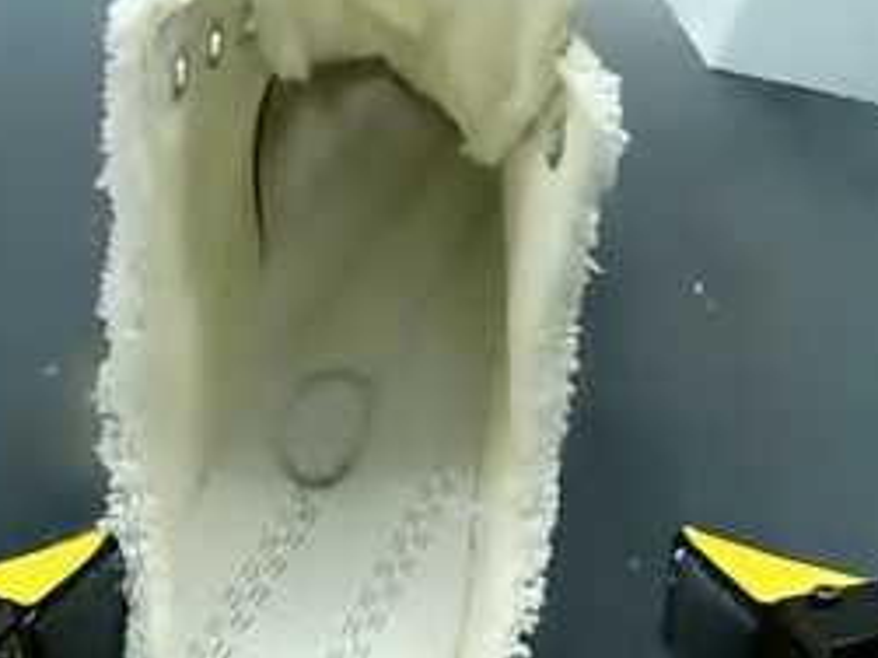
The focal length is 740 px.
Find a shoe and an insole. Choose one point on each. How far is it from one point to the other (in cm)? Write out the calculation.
Shoe: pixel (425, 253), depth ≈ 20.2 cm
Insole: pixel (323, 540), depth ≈ 15.4 cm
Gap in the image plane ≈ 6.8 cm
Depth gap = 20.2 − 15.4 = 4.8 cm
Total distance = √(gap in the image plane² + depth gap²) = √(6.8² + 4.8²) = 8.3 cm
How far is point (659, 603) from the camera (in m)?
0.166
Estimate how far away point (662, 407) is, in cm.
20.4
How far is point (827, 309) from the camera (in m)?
0.242
